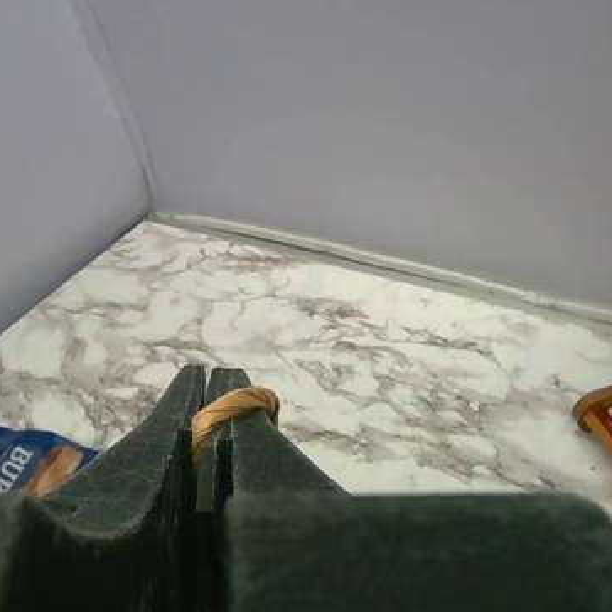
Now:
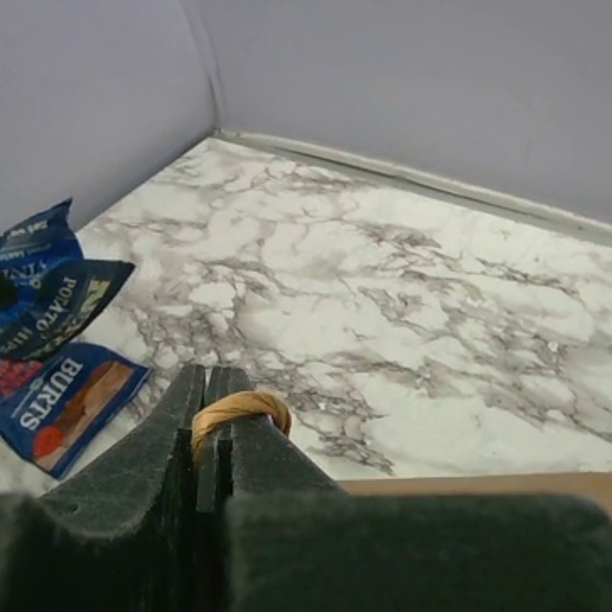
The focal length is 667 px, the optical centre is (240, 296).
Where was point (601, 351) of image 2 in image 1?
[516, 407]
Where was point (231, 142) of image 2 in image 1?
[166, 224]
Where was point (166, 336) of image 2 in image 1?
[114, 418]
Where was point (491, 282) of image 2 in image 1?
[415, 348]
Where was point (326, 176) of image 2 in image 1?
[258, 254]
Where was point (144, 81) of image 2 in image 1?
[80, 171]
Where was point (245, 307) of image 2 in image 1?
hidden
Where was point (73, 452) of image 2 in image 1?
hidden
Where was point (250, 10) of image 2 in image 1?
[178, 105]
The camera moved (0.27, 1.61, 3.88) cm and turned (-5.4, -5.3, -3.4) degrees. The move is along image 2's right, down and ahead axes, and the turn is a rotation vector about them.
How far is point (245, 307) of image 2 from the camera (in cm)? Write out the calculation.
In image 1: hidden, so can't triangulate
Depth by eye ≈ 69.5 cm
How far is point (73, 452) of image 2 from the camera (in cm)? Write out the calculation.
In image 1: hidden, so can't triangulate
Depth by eye ≈ 59.7 cm
